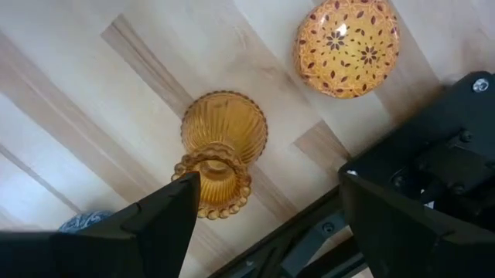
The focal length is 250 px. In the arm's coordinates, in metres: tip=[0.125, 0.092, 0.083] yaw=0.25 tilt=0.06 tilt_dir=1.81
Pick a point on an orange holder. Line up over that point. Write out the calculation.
Orange holder: at (224, 127)
Where the gripper would land: (262, 134)
Error right in the image ≈ -0.025 m
Error up in the image ≈ 0.010 m
Image right, in the arm's axes = (cos(yaw), sin(yaw)) = (cos(0.25), sin(0.25)) = (0.969, 0.247)
Image up, in the arm's axes = (-sin(yaw), cos(yaw)) = (-0.247, 0.969)
Move = error right × image right + error up × image up = -0.025 × (0.969, 0.247) + 0.010 × (-0.247, 0.969) = (-0.027, 0.004) m
Goal = tip + move = (0.125, 0.092) + (-0.027, 0.004) = (0.098, 0.096) m
Distance to move = √((-0.027)² + 0.004²) = 0.027 m
Lined up already (within 0.02 m)? 0.027 ≥ 0.02, so no
